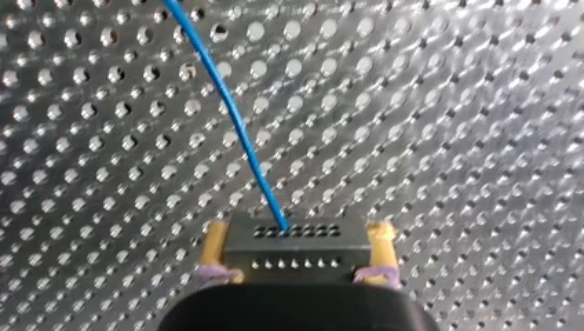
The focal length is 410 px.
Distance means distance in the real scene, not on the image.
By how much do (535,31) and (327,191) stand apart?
6.16 inches

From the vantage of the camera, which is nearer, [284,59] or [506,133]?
[284,59]

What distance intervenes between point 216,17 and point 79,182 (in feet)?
0.450

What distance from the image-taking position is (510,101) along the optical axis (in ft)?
0.852

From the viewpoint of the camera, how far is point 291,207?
28.4 centimetres

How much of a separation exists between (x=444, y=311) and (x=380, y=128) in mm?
157

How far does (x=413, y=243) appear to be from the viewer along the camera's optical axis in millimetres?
298

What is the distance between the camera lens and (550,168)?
0.278 m

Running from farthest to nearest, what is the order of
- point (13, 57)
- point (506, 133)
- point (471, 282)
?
point (471, 282)
point (506, 133)
point (13, 57)

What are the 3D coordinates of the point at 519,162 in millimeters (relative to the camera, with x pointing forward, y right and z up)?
(279, 152, 10)

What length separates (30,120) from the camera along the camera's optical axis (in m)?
0.251

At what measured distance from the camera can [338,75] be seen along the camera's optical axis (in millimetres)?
249

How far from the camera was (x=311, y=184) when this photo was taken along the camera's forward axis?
0.280m

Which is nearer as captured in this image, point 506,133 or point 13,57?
point 13,57

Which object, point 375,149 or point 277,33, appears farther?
point 375,149

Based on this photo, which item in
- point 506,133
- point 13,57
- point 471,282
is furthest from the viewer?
point 471,282

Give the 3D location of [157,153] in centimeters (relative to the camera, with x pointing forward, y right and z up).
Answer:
(26.0, -8.5, 1.5)

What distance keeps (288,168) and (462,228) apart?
0.131 meters

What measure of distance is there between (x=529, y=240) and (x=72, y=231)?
0.319m

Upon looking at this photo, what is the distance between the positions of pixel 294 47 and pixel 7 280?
0.847ft

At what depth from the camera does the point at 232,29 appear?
0.776ft

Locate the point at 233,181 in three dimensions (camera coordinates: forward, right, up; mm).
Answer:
(271, -39, -3)

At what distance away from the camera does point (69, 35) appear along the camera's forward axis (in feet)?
0.764
